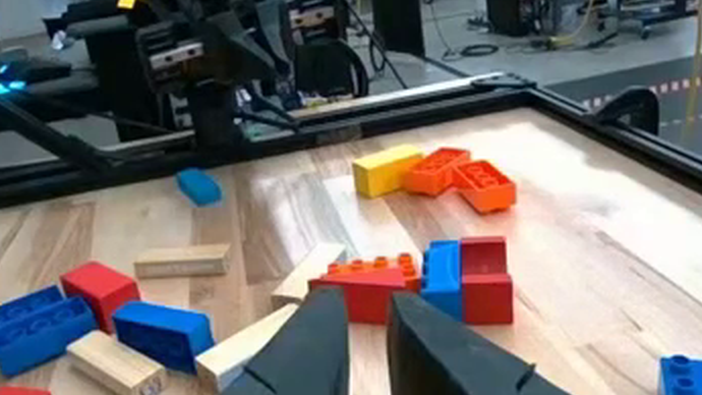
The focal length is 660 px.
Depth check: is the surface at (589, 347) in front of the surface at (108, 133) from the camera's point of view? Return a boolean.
true
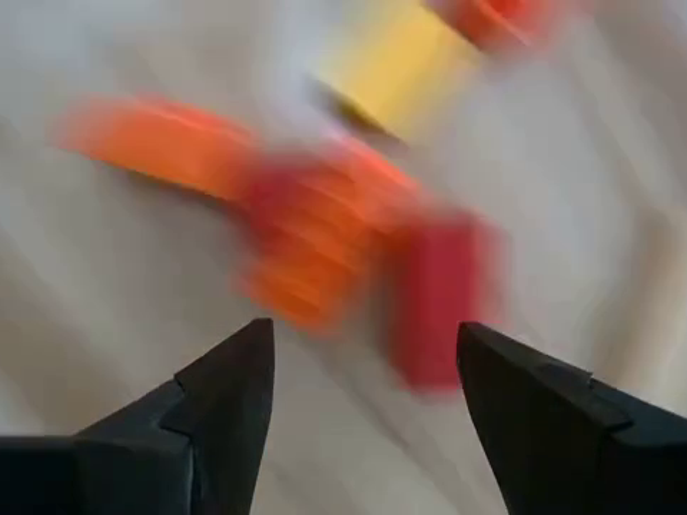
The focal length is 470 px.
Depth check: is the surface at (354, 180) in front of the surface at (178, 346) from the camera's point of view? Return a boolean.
true
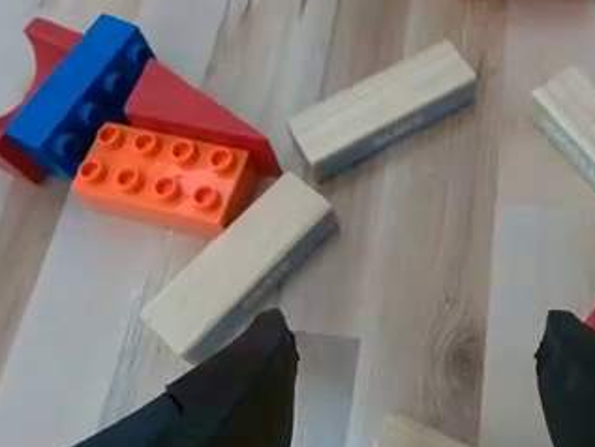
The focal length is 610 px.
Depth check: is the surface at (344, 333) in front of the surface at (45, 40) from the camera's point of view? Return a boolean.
true
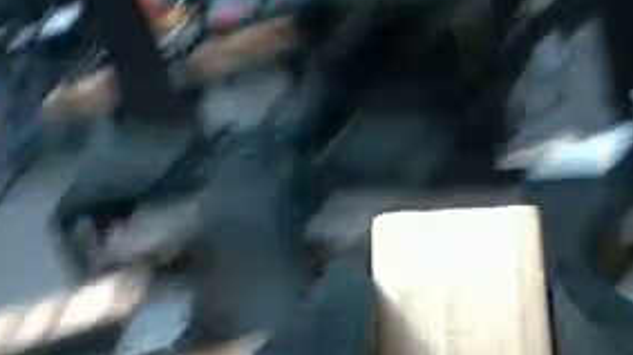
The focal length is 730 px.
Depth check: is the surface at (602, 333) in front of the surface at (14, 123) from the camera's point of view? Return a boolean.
true
